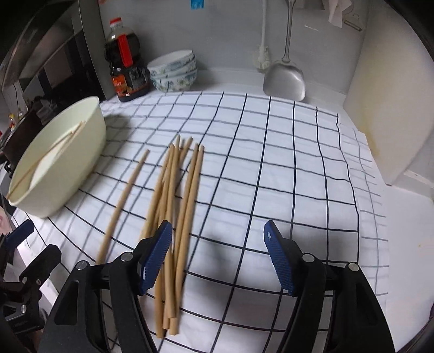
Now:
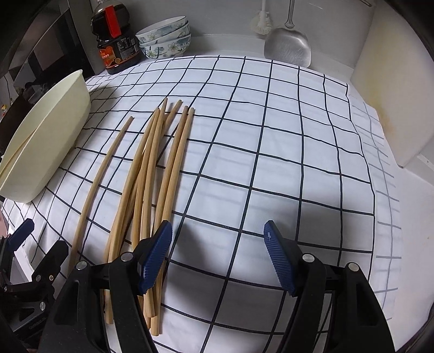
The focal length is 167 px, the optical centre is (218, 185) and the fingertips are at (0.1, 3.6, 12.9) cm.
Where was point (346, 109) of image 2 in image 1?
[336, 139]
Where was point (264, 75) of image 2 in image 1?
[264, 112]
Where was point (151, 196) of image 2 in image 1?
[172, 221]
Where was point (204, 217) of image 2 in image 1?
[215, 238]
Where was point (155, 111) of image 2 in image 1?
[170, 146]
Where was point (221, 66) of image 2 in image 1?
[225, 103]
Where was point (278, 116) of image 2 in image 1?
[275, 151]
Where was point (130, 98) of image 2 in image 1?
[144, 131]
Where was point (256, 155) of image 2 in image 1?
[256, 188]
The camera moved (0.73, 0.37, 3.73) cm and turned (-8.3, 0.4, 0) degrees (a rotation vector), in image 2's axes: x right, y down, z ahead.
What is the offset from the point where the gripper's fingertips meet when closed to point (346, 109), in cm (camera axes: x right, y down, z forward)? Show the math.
In image 1: (336, 139)
Lens distortion: too large to triangulate
Depth by eye ≈ 18.6 cm
Right of the camera ≈ 20.4 cm
Down from the camera ≈ -12.1 cm
From the fingertips = (right, down, depth) − fingertips = (20.4, -12.1, 18.6) − (0.1, 3.6, 12.9) = (20.3, -15.7, 5.7) cm
Between the fingers? no
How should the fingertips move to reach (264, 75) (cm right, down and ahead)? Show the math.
In image 1: (264, 112)
Lens distortion: too large to triangulate
Depth by eye ≈ 21.6 cm
Right of the camera ≈ 7.4 cm
Down from the camera ≈ -17.4 cm
From the fingertips = (right, down, depth) − fingertips = (7.4, -17.4, 21.6) − (0.1, 3.6, 12.9) = (7.3, -21.0, 8.7) cm
Between the fingers? no
